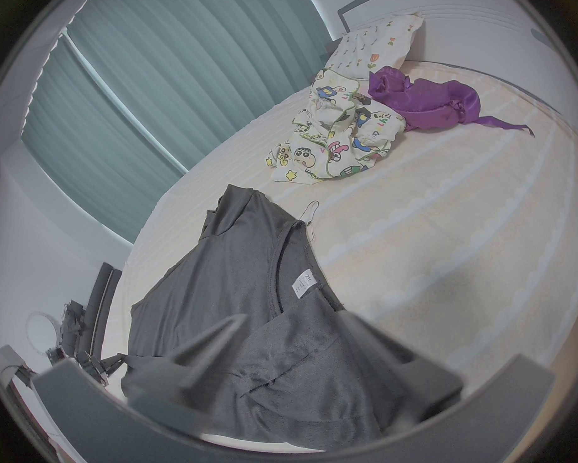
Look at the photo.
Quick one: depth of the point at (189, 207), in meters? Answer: 0.558 m.
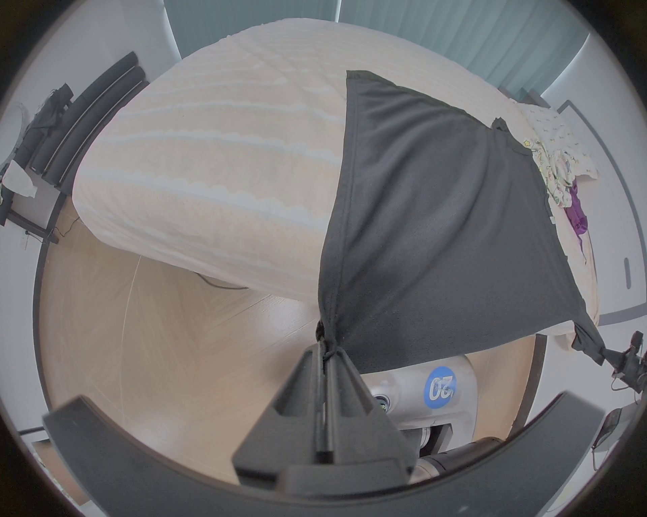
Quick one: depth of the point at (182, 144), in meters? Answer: 0.161 m.
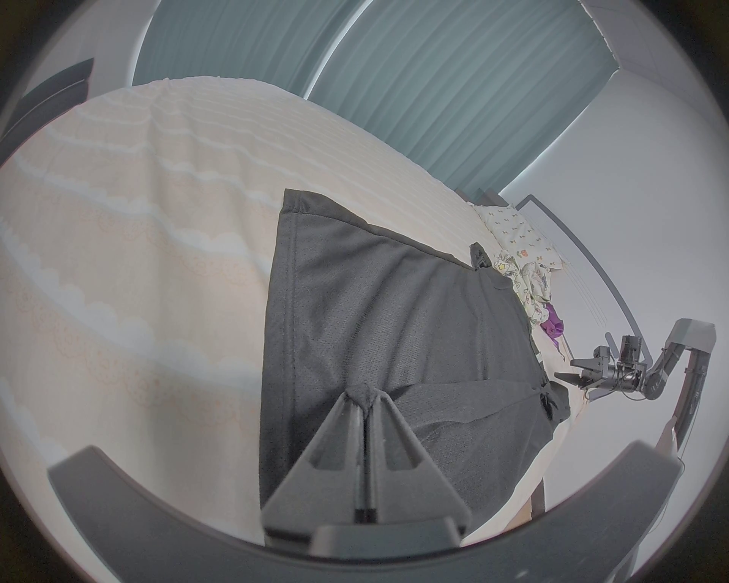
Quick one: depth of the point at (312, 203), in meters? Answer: 0.171 m.
